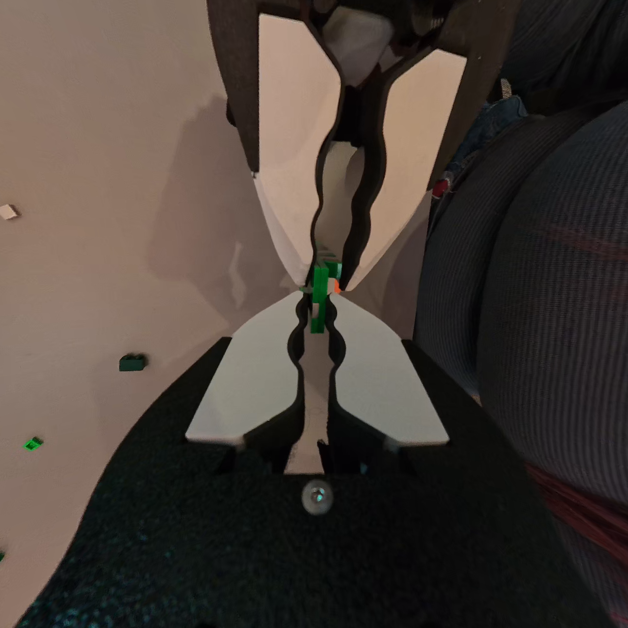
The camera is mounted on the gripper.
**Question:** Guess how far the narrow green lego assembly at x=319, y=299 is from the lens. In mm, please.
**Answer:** Somewhere near 121 mm.

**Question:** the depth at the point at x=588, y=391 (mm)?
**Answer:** Its depth is about 179 mm.

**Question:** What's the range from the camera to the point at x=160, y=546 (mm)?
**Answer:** 43 mm.

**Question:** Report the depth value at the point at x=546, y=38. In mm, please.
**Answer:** It's about 225 mm away.

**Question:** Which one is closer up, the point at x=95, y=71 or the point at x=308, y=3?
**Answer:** I'd say the point at x=308, y=3.

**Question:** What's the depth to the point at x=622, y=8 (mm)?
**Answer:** 205 mm or so.

